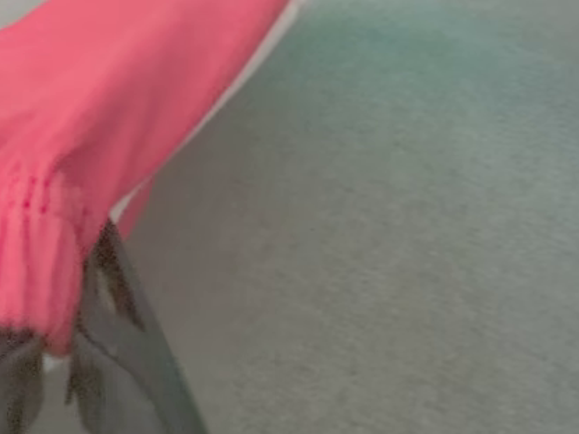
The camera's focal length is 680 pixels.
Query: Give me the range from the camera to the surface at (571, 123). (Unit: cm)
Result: 36.2
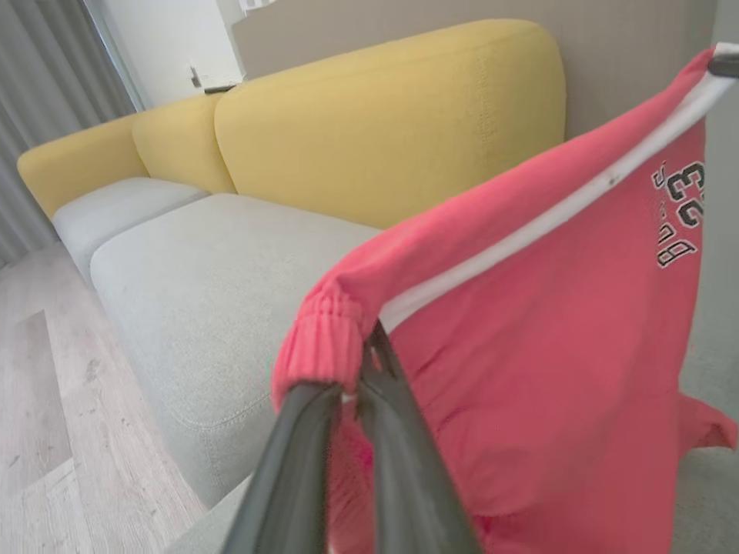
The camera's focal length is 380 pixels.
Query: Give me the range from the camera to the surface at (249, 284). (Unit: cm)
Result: 69.1
